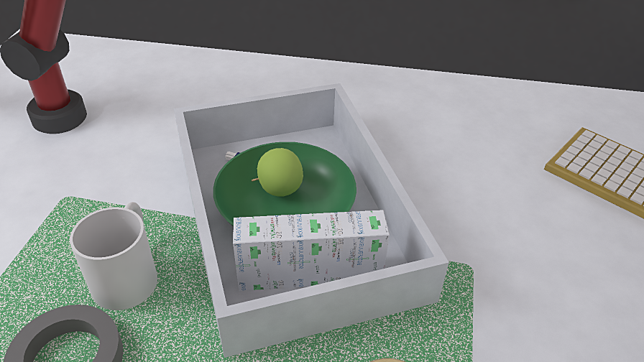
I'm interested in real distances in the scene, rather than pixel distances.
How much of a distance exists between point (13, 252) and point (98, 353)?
8.86 inches

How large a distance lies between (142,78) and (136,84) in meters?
0.020

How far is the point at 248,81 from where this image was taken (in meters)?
1.040

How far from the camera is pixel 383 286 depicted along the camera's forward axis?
0.630 metres

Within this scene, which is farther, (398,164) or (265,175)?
(398,164)

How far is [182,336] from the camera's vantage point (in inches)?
25.46

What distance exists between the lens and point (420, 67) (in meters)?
2.513

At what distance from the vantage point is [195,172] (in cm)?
74.0

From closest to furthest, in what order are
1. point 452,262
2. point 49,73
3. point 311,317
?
point 311,317 → point 452,262 → point 49,73

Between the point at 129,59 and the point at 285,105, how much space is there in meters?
0.387

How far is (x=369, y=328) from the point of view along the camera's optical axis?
2.165ft

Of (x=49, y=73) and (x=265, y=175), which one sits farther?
(x=49, y=73)

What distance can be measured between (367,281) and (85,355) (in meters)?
0.320

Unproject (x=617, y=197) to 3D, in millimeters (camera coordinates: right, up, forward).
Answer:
(421, -24, 814)

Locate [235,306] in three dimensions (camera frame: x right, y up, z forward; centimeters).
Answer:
(-8.9, -12.9, 58.9)

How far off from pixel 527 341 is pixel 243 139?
0.505 meters

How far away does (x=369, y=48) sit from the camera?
2.625 m

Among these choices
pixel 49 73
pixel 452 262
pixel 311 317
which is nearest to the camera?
pixel 311 317

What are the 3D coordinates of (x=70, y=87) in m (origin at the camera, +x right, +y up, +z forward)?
(-0.447, 0.167, 1.014)

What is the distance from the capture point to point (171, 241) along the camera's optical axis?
0.751m

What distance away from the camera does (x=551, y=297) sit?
0.699 m

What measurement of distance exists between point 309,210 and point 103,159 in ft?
1.095

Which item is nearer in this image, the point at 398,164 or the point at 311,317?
the point at 311,317
